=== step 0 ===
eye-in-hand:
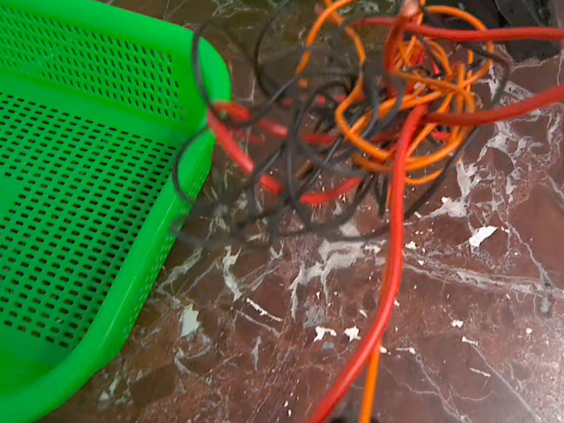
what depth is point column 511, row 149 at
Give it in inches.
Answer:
About 15.2 inches.
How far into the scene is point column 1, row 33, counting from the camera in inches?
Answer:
About 16.8 inches.
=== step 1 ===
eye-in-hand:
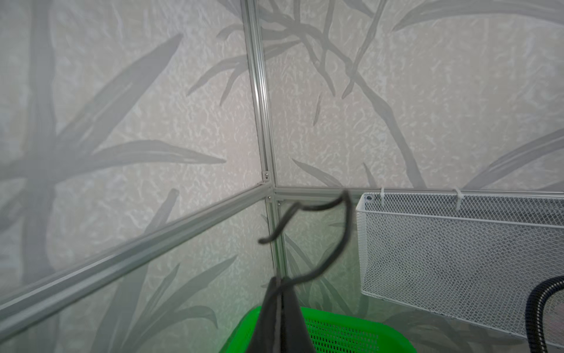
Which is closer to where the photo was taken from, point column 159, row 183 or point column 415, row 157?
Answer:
Point column 159, row 183.
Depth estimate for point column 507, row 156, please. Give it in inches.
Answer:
About 13.6 inches.
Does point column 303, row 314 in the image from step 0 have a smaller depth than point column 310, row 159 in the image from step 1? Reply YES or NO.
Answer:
YES.
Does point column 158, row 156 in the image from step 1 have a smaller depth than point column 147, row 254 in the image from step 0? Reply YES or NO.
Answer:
NO.
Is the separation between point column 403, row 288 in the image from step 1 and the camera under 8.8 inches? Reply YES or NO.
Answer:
NO.
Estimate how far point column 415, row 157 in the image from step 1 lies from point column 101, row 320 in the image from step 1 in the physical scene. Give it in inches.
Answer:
About 23.5 inches.
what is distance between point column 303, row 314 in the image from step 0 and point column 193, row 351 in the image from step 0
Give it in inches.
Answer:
About 3.3 inches.
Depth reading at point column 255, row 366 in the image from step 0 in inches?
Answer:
About 13.6 inches.
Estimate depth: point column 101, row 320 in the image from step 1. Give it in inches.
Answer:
About 11.0 inches.
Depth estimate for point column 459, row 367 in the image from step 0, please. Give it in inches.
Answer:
About 12.8 inches.
